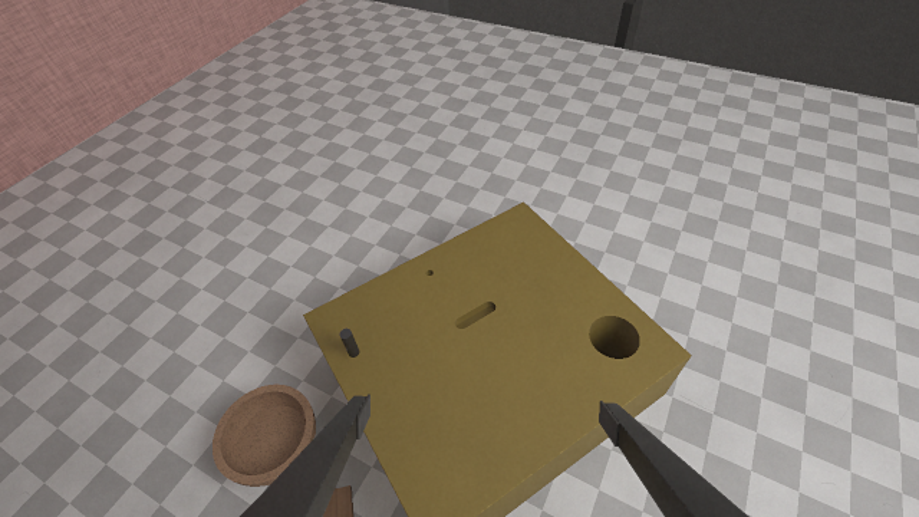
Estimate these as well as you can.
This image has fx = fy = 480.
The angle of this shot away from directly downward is 40 deg.
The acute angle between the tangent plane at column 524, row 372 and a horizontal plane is 0 deg.
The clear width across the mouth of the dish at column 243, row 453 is 0.05 meters.
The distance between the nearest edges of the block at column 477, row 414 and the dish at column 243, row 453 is 0.02 meters.
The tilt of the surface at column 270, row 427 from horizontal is 0 deg.
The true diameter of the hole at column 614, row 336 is 0.03 meters.
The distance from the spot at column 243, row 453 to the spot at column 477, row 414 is 0.16 meters.
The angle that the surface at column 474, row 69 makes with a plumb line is 90 deg.
